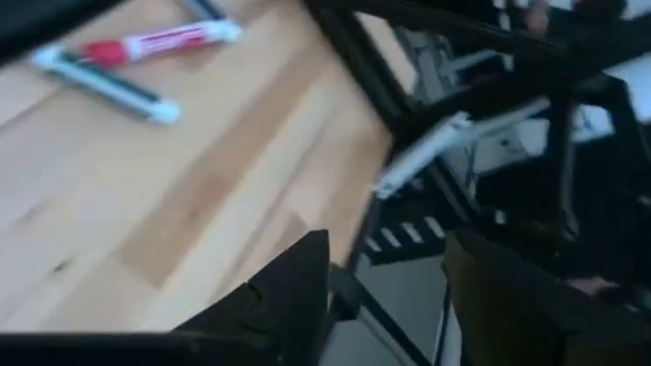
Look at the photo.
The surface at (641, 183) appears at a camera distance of 21.4 inches.
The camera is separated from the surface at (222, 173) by 14.0 inches.
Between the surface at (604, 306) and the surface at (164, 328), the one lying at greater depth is the surface at (164, 328).
